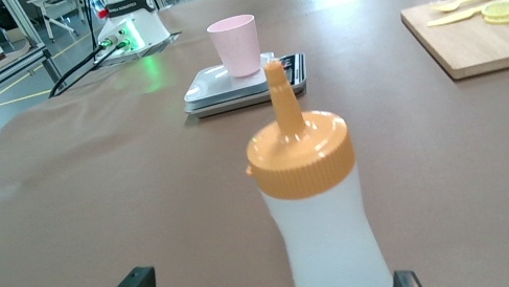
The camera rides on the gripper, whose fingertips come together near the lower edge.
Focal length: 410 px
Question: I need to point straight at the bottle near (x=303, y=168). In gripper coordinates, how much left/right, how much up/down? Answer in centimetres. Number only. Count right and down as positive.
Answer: [1.1, -4.0]

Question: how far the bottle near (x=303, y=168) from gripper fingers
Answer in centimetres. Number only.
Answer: 4.8

